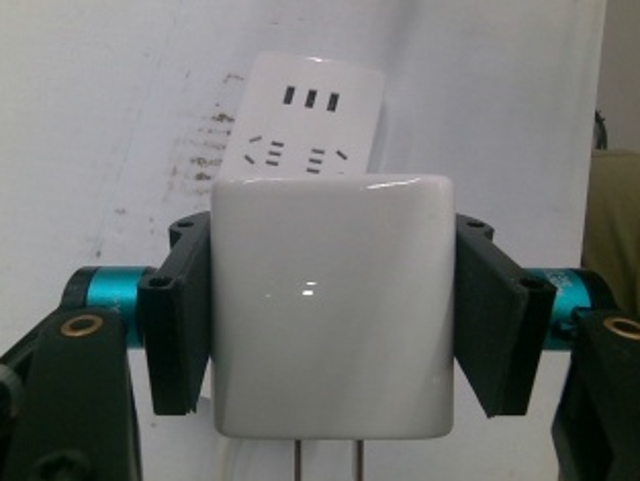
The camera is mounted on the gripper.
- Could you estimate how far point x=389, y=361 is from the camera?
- approximately 89 millimeters
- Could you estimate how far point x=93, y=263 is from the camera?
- approximately 283 millimeters
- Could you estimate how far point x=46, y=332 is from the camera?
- approximately 66 millimeters
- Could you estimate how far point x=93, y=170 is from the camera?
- approximately 301 millimeters
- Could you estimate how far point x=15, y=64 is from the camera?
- approximately 329 millimeters
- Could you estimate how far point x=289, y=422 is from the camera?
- approximately 89 millimeters
